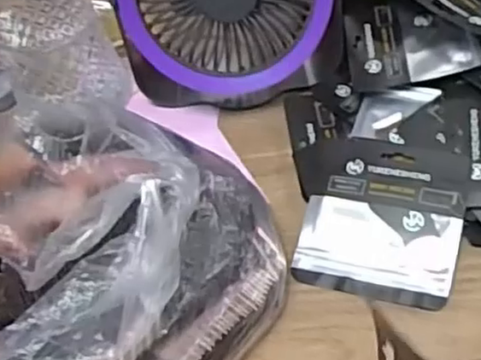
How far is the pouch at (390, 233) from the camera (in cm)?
45.5
